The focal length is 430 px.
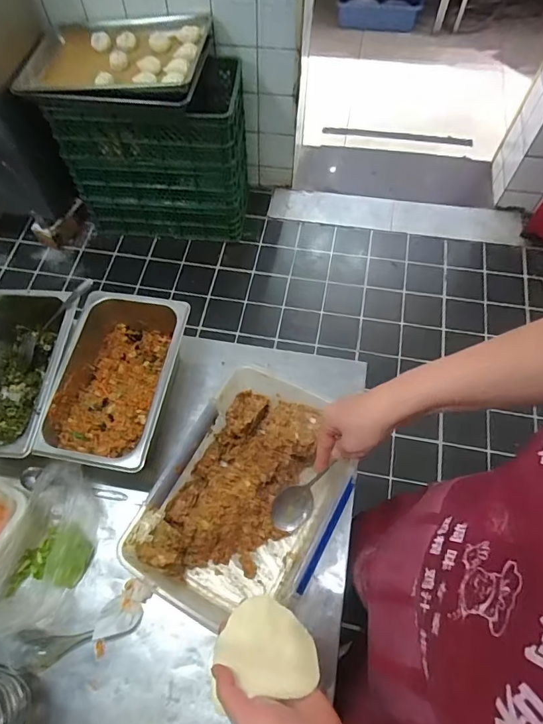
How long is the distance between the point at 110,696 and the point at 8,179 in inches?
64.52

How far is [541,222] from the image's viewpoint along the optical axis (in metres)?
1.637

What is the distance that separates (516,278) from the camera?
1672mm

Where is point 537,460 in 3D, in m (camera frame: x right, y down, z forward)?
(0.161, 0.061, 0.272)

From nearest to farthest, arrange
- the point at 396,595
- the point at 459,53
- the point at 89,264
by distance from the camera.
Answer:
the point at 396,595
the point at 89,264
the point at 459,53

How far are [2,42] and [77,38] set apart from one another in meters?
0.223

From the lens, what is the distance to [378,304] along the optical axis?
63.65 inches

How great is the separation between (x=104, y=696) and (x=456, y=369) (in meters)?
0.547

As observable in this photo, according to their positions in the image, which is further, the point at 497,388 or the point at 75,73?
the point at 75,73

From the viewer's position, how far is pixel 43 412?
1.815 ft

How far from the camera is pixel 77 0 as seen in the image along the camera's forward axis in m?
1.402

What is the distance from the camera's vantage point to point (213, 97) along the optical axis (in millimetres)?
1536

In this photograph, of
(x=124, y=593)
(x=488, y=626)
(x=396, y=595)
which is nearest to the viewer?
(x=488, y=626)

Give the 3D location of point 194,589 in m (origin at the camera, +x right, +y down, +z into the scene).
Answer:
(-0.098, 0.291, 0.525)

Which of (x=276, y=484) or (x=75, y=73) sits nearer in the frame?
(x=276, y=484)

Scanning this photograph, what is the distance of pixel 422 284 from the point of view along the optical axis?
1.663 metres

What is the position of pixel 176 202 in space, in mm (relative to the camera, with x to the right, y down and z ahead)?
(-346, -563, 1587)

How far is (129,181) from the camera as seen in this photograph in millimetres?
1530

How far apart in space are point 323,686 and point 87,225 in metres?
1.704

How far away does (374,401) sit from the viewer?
46.0cm

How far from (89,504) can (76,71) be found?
1.444 m

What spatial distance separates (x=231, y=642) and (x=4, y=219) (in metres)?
1.797
